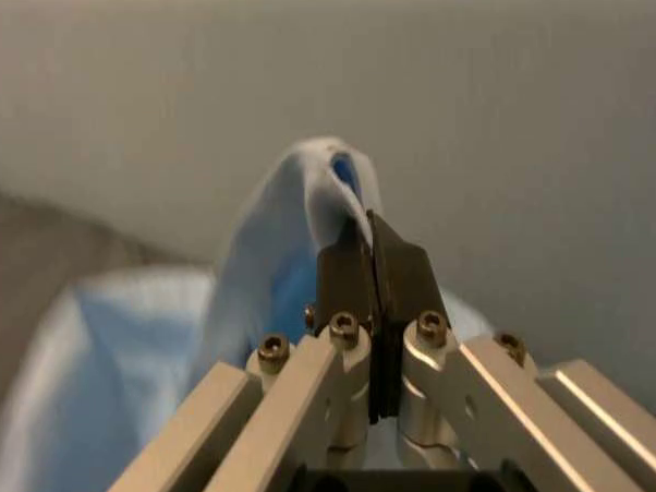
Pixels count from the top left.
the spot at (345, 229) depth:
14 cm
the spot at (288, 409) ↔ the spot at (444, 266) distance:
45 cm
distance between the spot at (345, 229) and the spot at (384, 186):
36 cm
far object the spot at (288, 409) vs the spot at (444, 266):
the spot at (444, 266)
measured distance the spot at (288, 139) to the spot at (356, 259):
42 cm
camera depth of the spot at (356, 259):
12 cm
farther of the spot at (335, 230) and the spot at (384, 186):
the spot at (384, 186)
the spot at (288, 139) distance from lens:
52 cm
